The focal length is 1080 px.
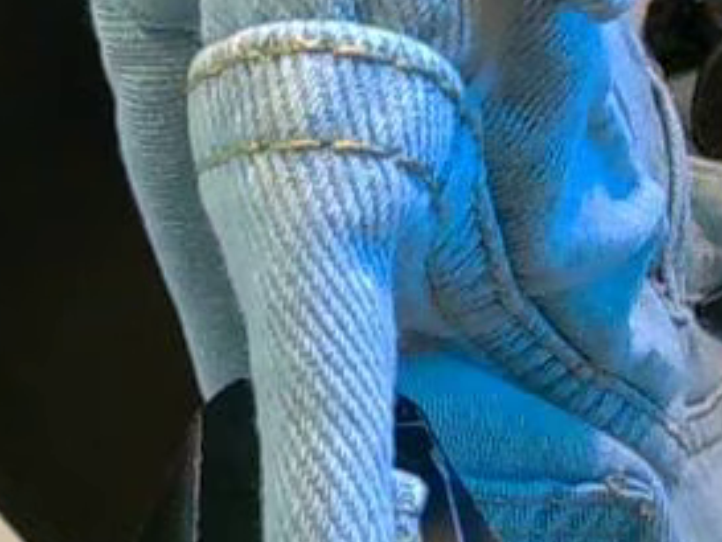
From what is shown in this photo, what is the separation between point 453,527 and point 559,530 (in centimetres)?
5.4

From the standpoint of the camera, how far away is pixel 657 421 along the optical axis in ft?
0.440

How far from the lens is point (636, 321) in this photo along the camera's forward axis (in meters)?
0.132

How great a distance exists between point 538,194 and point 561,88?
12mm

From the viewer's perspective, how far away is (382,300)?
0.074 m

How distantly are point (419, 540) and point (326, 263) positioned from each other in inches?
0.81

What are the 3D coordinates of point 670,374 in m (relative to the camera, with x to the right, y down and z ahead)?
(0.037, 0.012, 0.137)

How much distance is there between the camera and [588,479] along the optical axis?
0.419 ft

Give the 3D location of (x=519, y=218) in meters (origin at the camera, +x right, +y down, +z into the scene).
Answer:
(0.016, -0.005, 0.111)

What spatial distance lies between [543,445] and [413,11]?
6.2 centimetres

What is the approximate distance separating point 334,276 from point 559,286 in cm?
5.2

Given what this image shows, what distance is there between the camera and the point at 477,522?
0.259 feet

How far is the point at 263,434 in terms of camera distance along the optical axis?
7.4 centimetres

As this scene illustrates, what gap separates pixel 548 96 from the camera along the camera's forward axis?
0.102 metres

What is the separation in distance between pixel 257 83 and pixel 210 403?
0.027 meters

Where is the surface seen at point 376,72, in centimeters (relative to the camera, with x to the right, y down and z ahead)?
(0.1, -1.4, 7.6)

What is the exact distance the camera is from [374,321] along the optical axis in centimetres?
7.3

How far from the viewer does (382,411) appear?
0.073 meters
